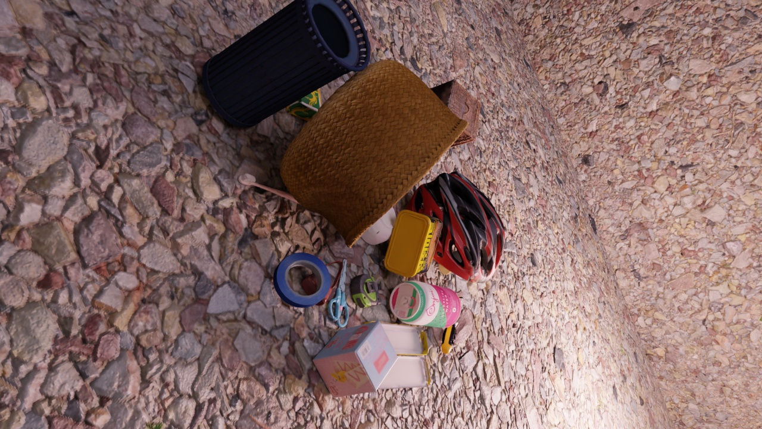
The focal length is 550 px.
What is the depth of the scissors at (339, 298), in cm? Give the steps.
Edge pixels: (342, 260), (344, 327)
Real span across the line of sight ≈ 12.4 cm
Apparent span = √((344 − 342)² + (327 − 260)²) = 67 px
Depth = focal length × real span / apparent span = 550 × 12.4 / 67 = 101.8 cm
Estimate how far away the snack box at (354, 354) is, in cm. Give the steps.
Edge pixels: (322, 379), (391, 344)
Real span across the line of sight ≈ 13.0 cm
Apparent span = √((391 − 322)² + (379 − 344)²) = 77 px
Depth = focal length × real span / apparent span = 550 × 13.0 / 77 = 92.9 cm
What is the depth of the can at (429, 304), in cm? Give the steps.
Edge pixels: (389, 300), (461, 308)
Real span across the line of sight ≈ 15.3 cm
Apparent span = √((461 − 389)² + (308 − 300)²) = 72 px
Depth = focal length × real span / apparent span = 550 × 15.3 / 72 = 116.9 cm
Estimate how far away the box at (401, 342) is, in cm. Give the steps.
Edge pixels: (403, 324), (403, 388)
Real span across the line of sight ≈ 12.5 cm
Apparent span = 388 − 324 = 64 px
Depth = focal length × real span / apparent span = 550 × 12.5 / 64 = 107.4 cm
